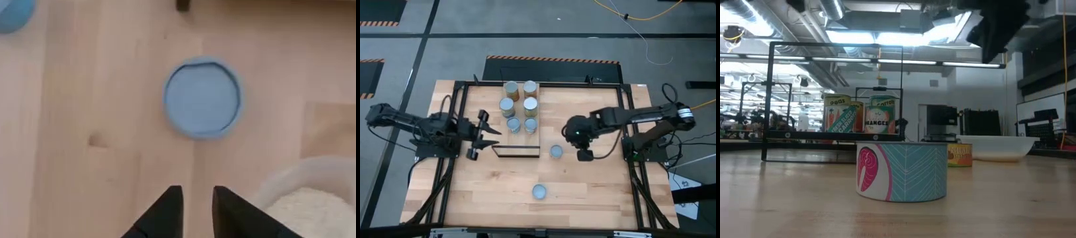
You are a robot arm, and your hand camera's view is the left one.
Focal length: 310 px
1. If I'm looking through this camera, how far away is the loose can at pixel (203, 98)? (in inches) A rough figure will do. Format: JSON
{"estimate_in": 10}
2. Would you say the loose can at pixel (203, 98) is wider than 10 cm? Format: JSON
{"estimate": false}
